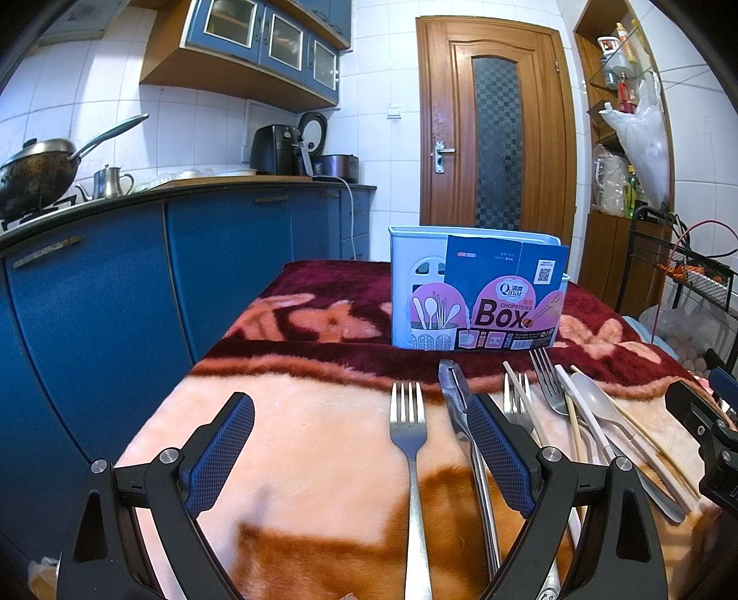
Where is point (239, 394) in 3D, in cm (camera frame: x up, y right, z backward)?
(-3.1, -4.8, -10.2)

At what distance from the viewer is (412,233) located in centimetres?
22.7

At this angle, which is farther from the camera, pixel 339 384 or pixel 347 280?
pixel 347 280

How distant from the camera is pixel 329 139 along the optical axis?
1.464m

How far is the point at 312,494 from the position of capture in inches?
4.96

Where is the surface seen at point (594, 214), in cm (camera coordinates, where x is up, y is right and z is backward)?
(47.5, 108.4, -94.2)

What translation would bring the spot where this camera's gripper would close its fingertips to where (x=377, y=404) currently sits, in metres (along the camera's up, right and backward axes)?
(-0.027, 0.011, -0.061)

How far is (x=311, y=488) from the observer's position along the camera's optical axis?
0.130 metres

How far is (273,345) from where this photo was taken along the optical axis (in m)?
0.266

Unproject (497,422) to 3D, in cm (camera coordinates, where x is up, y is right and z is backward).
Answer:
(-3.6, 4.6, -8.5)

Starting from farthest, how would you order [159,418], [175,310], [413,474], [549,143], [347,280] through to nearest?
1. [549,143]
2. [175,310]
3. [347,280]
4. [159,418]
5. [413,474]

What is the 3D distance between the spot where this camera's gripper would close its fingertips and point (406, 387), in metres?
0.083

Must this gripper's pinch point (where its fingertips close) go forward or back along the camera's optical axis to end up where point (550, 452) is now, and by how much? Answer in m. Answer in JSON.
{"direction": "back", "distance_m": 0.065}

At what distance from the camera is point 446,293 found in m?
0.232

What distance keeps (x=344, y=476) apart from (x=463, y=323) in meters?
0.166

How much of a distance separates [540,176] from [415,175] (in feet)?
2.255

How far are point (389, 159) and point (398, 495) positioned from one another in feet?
5.266

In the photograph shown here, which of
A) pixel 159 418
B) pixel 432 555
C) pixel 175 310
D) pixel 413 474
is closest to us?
pixel 432 555

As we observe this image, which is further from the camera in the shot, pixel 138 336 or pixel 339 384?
pixel 138 336

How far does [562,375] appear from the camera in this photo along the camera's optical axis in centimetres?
18.3

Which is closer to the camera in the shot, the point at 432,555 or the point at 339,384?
the point at 432,555

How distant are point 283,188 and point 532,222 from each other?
1.222 meters

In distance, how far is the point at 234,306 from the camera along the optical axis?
73.3 centimetres

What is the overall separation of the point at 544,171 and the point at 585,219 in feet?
1.071

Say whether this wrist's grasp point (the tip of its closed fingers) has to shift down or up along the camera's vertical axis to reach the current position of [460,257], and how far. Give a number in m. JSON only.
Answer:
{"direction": "up", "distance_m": 0.081}

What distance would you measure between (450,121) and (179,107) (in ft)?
4.260

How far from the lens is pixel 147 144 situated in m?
0.694
